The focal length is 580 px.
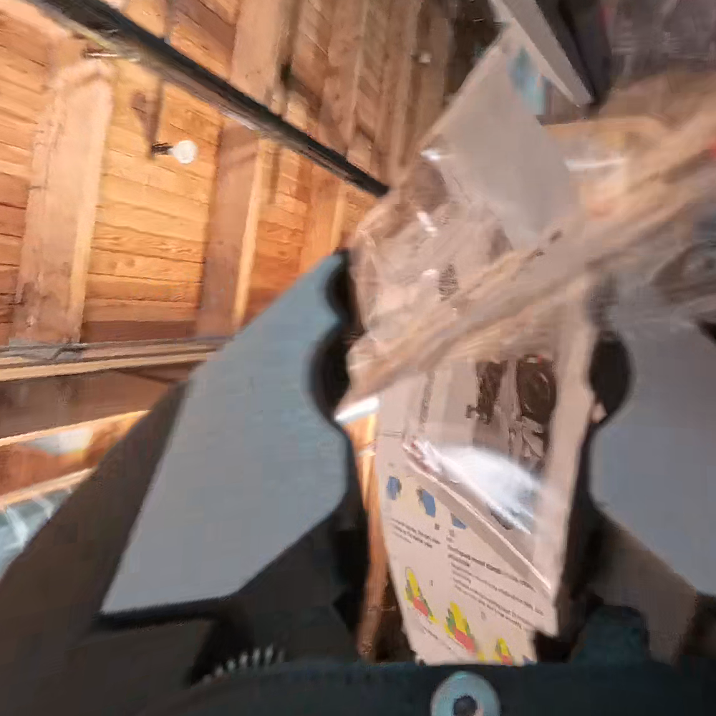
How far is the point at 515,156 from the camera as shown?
8.42 inches

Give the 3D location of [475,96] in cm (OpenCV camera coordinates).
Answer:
(5.1, -11.1, 22.9)

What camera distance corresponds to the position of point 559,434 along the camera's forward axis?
325 millimetres

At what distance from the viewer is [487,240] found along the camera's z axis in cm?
21.2

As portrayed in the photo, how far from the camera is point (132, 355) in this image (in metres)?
3.187

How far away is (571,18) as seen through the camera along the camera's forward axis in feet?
0.609

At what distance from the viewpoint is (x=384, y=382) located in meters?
0.232

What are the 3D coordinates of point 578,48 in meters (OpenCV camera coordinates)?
(0.079, -0.110, 0.183)

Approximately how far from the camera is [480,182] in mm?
227

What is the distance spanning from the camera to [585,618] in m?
0.332

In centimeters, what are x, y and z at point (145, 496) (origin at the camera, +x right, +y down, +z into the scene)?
(-2.5, 1.7, 8.1)

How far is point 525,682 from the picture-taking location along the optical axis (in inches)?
2.02
